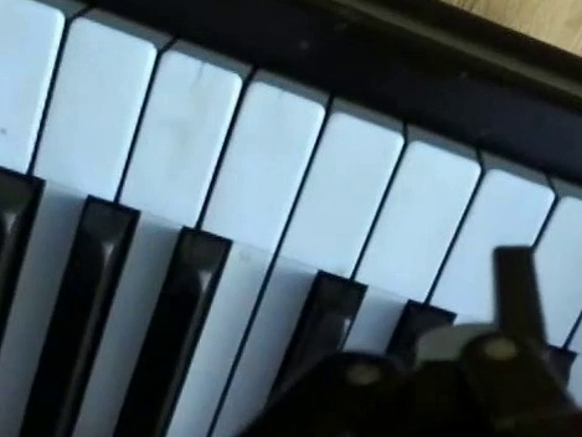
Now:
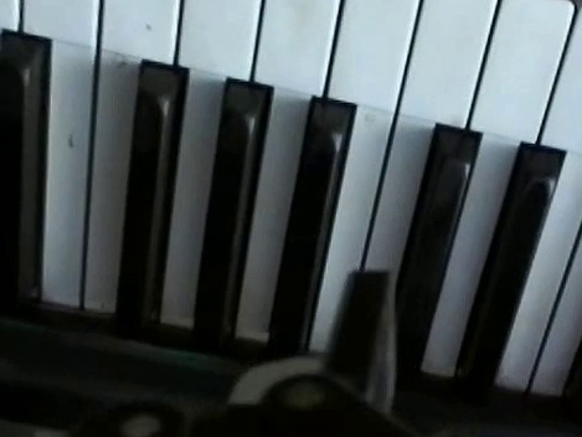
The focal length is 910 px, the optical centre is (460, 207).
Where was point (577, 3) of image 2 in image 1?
[485, 162]
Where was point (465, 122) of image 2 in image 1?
[351, 272]
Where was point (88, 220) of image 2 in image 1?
out of view
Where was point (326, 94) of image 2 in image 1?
[200, 226]
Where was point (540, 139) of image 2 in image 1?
[429, 299]
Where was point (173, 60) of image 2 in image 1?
[27, 169]
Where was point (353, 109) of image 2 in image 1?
[227, 245]
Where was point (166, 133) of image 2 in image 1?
[8, 247]
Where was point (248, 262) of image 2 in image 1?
[88, 393]
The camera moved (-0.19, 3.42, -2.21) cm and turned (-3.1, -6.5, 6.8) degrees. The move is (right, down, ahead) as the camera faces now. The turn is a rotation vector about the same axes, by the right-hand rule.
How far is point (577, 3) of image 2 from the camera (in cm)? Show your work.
Same point in image 1: (485, 162)
Lens distortion: small
Without the rotation = (485, 162) rotated by (3.1, 6.5, -6.8) degrees = (581, 103)
Shift in y = 103 - 3 = 100 px
Pixels from centre = 103 - 207 = -104 px
Depth = (focal length * move down - pixels from centre * move ahead) / shift = (910 * 3.42 - (-104) * (-2.21)) / 100 = (3112.2 - 229.84) / 100 = 2882.36 / 100 = 28.8 cm
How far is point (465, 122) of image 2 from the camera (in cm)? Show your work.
Same point in image 1: (351, 272)
Lens distortion: small
Without the rotation = (351, 272) rotated by (3.1, 6.5, -6.8) degrees = (460, 229)
Shift in y = 229 - 122 = 107 px
Pixels from centre = 229 - 207 = 22 px
Depth = (focal length * move down - pixels from centre * move ahead) / shift = (910 * 3.42 - 22 * (-2.21)) / 107 = (3112.2 - (-48.62)) / 107 = 3160.82 / 107 = 29.5 cm
